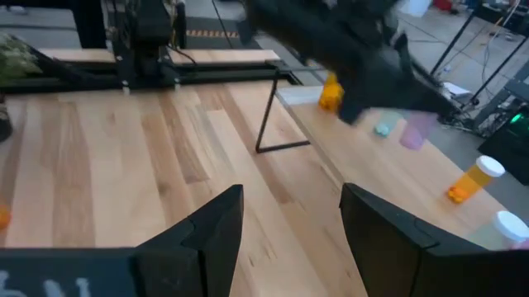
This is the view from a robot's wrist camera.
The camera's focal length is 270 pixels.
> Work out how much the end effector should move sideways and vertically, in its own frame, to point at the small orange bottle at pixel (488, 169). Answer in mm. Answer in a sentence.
Aligning the claw with the small orange bottle at pixel (488, 169) in the end effector's frame takes 231 millimetres right and 67 millimetres down.
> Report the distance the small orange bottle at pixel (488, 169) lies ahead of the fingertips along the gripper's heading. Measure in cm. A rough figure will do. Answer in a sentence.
The forward offset of the small orange bottle at pixel (488, 169) from the gripper's fingertips along the approach axis is 17 centimetres.
